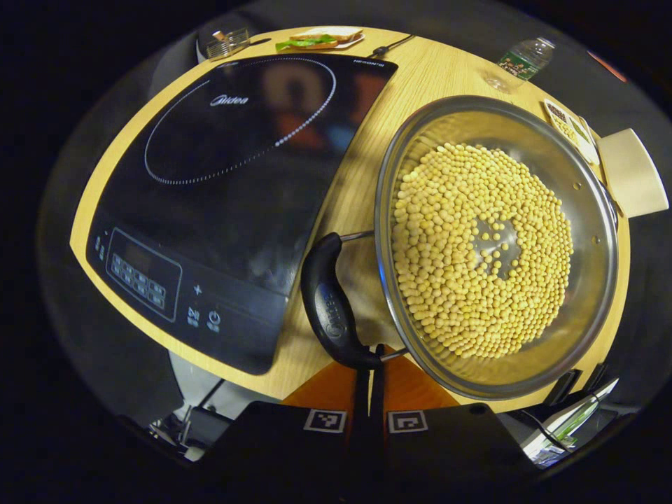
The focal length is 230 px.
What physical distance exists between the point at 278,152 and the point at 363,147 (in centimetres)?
7.8

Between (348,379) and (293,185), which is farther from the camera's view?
(293,185)

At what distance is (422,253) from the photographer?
0.16m

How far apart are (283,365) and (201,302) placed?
0.09 m

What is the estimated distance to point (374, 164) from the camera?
176 millimetres

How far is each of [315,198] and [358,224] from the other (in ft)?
0.15

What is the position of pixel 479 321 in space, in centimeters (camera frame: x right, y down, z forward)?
(11.6, 6.6, 14.6)

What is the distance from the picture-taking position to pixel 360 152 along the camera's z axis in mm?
176

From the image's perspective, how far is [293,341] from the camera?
0.539 ft

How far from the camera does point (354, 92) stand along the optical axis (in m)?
0.14

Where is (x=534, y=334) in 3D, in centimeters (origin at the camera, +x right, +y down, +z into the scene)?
(18.5, 9.2, 13.4)

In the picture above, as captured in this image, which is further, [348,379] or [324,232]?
[324,232]

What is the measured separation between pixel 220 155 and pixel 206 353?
168mm

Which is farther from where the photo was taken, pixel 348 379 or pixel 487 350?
pixel 487 350

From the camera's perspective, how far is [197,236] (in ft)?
0.45

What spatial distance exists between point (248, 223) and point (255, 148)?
66 millimetres

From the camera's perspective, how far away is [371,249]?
0.17m

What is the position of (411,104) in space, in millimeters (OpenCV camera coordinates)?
(74, -186, 182)

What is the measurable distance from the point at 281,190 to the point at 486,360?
0.22 metres

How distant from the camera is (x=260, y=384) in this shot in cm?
16.0

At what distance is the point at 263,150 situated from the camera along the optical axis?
14.2 cm
